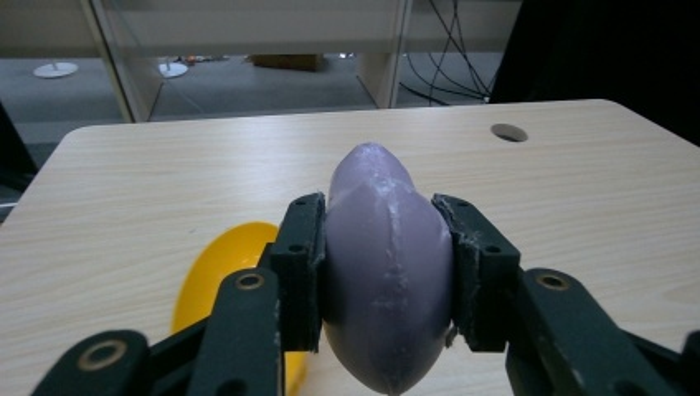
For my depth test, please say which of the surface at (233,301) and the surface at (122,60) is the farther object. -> The surface at (122,60).
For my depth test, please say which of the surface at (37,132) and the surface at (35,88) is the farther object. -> The surface at (35,88).
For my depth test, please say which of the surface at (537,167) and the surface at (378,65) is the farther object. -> The surface at (378,65).
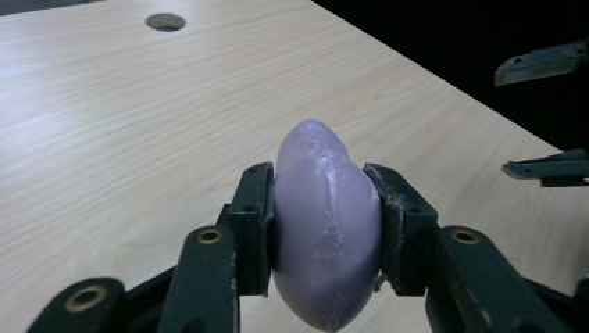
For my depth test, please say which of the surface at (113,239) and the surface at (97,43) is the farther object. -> The surface at (97,43).
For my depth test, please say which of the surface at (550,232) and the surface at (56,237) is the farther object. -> The surface at (550,232).
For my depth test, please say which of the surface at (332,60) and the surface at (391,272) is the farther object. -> The surface at (332,60).
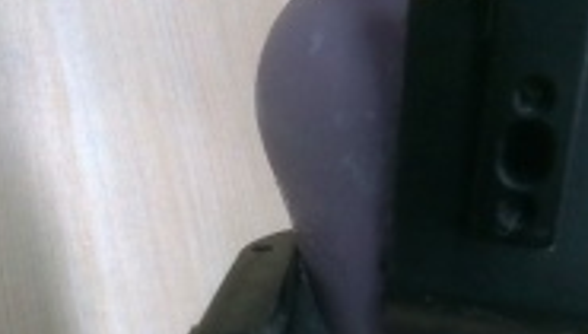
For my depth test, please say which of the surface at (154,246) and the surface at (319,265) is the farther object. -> The surface at (154,246).
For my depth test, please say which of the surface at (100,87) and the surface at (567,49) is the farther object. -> The surface at (100,87).
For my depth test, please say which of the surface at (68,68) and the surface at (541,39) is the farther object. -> The surface at (68,68).
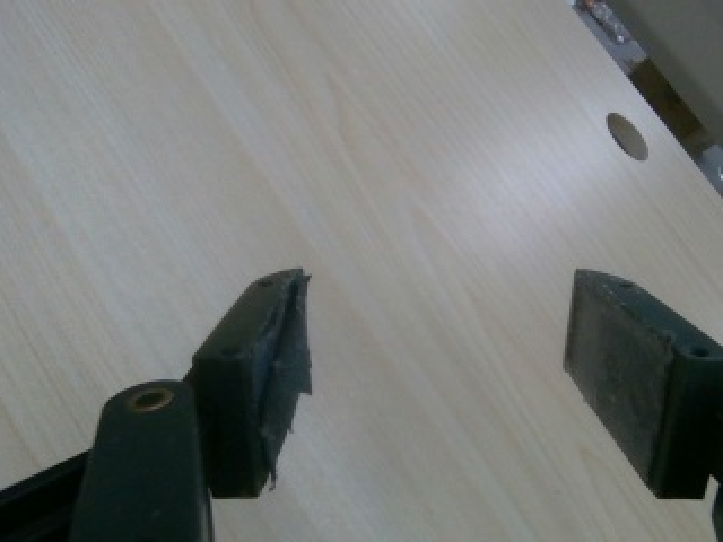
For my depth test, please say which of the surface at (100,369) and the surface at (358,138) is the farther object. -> The surface at (358,138).
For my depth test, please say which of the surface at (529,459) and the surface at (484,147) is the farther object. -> The surface at (484,147).
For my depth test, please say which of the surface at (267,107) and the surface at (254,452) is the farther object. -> The surface at (267,107).
